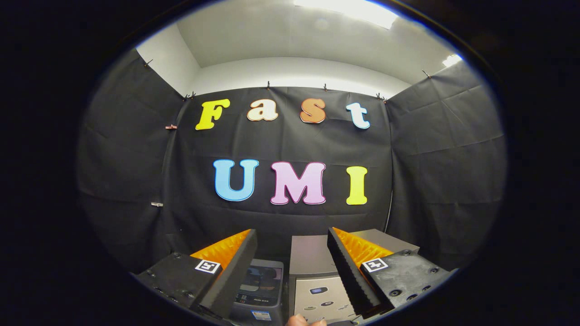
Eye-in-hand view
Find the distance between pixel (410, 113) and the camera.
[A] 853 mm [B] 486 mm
A
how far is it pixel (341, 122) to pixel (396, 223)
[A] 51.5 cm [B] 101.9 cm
B
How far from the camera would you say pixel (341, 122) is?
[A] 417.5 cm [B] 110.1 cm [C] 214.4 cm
B
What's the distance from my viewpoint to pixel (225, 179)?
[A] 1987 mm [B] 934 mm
B
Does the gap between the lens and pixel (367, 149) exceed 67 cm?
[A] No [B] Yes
B
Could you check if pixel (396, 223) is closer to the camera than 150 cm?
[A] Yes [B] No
A
